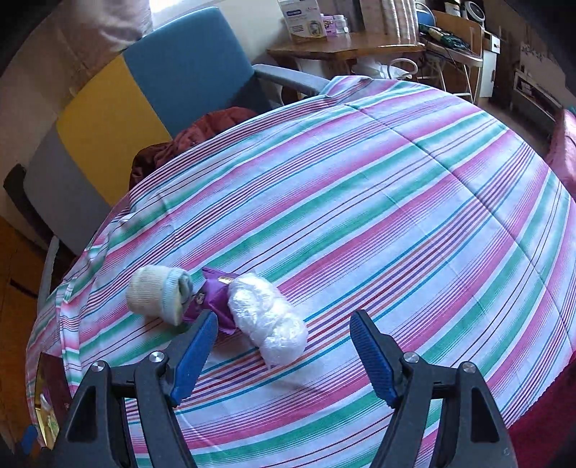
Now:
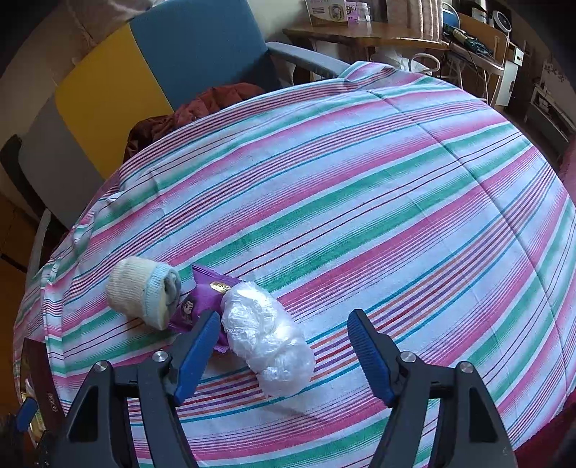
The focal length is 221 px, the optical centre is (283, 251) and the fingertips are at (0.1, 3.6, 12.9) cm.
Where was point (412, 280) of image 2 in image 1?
[390, 261]
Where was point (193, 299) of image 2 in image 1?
[204, 291]
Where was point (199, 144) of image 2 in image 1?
[200, 167]
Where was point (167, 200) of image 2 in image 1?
[176, 217]
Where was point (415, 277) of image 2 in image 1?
[393, 258]
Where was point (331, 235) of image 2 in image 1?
[317, 232]
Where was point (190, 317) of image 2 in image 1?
[202, 307]
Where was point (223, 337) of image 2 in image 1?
[230, 321]
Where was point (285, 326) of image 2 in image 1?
[281, 304]
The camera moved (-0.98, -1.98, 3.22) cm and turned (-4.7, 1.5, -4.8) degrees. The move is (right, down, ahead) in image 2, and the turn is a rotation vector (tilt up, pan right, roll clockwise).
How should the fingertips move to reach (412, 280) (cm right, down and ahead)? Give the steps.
Same point in image 1: (390, 261)
Lens distortion: too large to triangulate
Depth: about 14.4 cm
Right of the camera: about 9.6 cm
Down from the camera: about 2.2 cm
From the fingertips = (right, down, depth) - fingertips = (9.6, 2.2, 14.4) - (0.1, 3.6, 12.9) = (9.5, -1.4, 1.5) cm
If I closed now, would that point be between the fingertips? no
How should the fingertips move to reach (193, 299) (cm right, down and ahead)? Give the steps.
Same point in image 1: (204, 291)
Lens distortion: small
Corrected for the turn = (204, 291) rotated by (4.7, -1.5, 4.8) degrees = (196, 266)
Shift in y = 266 - 299 = -33 px
Pixels from centre = 266 - 251 = 15 px
Depth = (focal length * move down - pixels from centre * move ahead) / shift = (221 * (-1.98) - 15 * 3.22) / (-33) = (-437.58 - 48.3) / (-33) = -485.88 / (-33) = 14.7 cm
Right of the camera: about -6.5 cm
Down from the camera: about 3.5 cm
From the fingertips = (right, down, depth) - fingertips = (-6.5, 3.5, 14.7) - (0.1, 3.6, 12.9) = (-6.6, -0.1, 1.8) cm
If I closed now, would that point be between the fingertips? no
